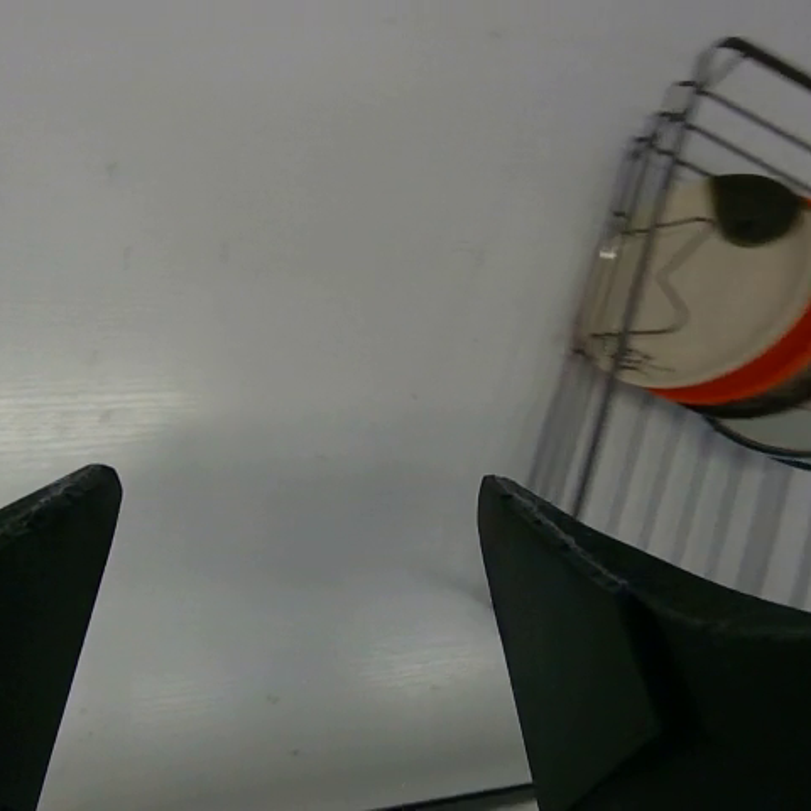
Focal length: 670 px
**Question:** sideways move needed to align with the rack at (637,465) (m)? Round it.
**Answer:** 0.24 to the right

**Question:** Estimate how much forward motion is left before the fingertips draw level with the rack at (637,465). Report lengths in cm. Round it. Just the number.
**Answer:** 19

